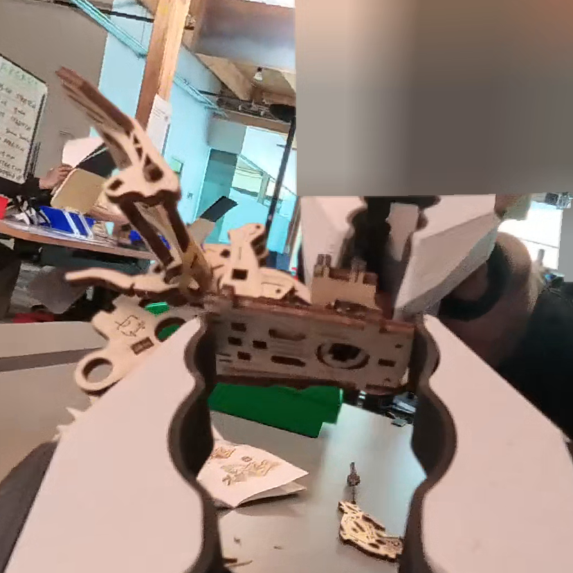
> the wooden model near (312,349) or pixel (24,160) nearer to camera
Closer: the wooden model near (312,349)
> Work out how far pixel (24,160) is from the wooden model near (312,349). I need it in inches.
It's about 79.5 inches.
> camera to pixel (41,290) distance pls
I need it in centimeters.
332.5 centimeters from the camera.
